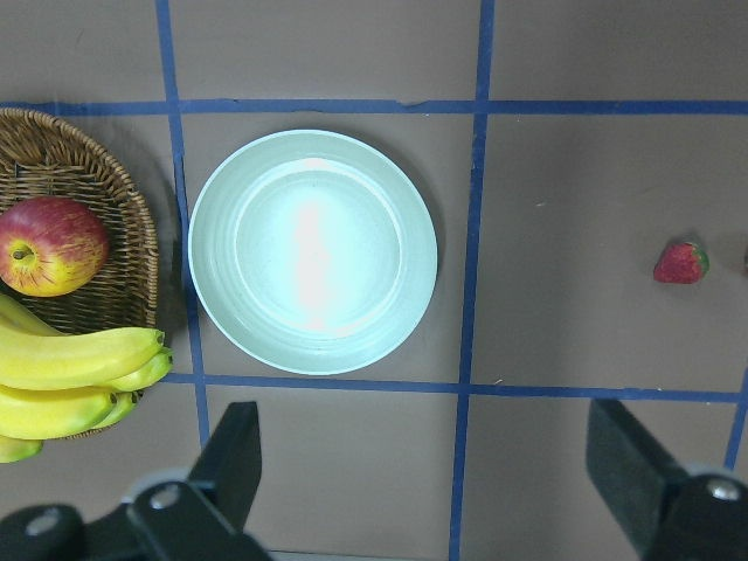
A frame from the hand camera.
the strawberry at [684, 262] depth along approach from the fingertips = 263 millimetres
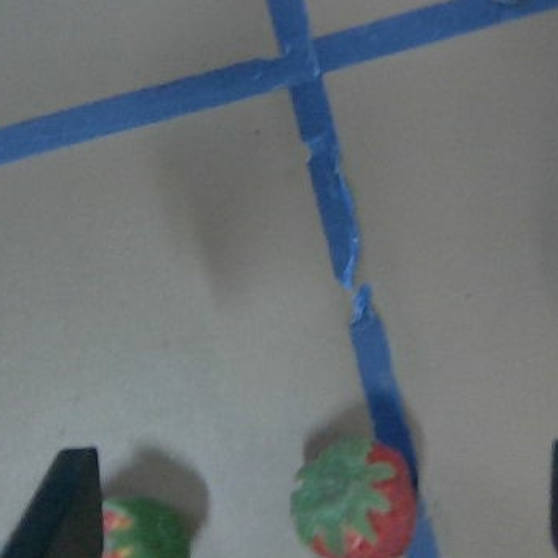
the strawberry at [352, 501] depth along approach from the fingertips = 22 millimetres
